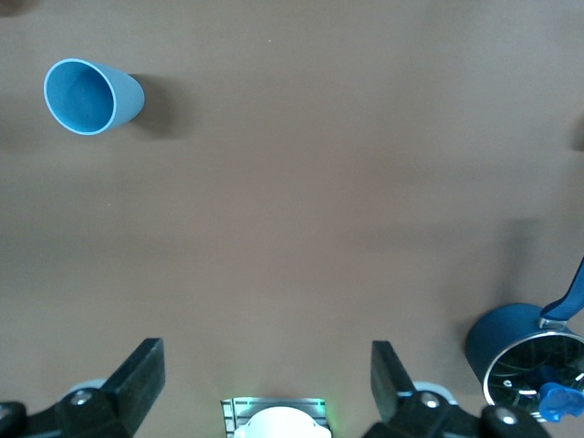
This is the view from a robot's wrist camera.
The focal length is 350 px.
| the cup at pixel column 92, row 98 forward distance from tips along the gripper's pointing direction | 0.309 metres |
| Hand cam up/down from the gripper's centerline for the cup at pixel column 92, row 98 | Up |
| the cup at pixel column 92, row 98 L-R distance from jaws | 0.244 metres left |
